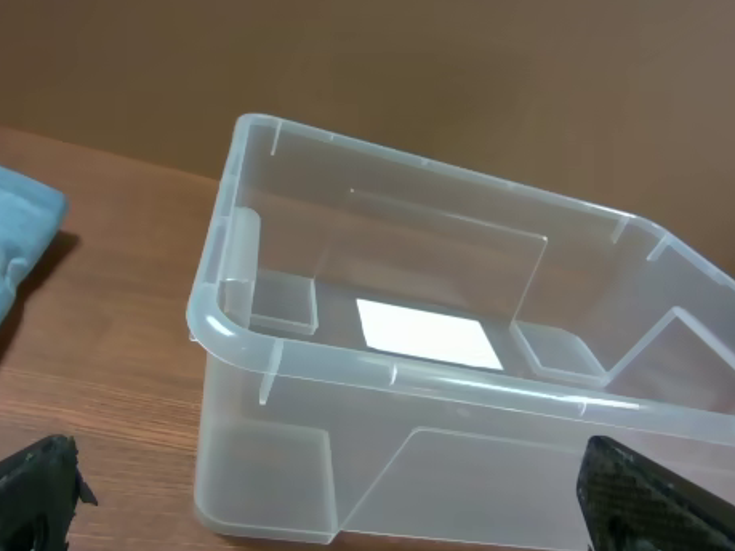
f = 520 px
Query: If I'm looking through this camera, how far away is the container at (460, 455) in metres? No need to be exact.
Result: 0.22
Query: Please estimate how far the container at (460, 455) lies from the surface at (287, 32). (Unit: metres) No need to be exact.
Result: 0.45
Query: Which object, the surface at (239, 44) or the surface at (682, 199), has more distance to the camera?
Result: surface at (682, 199)
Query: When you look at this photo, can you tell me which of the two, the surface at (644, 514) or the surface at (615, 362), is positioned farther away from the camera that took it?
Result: surface at (615, 362)
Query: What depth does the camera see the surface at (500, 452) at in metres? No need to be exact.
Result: 0.22
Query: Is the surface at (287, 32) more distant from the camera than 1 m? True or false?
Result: false
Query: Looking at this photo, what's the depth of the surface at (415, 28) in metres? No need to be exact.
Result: 0.53
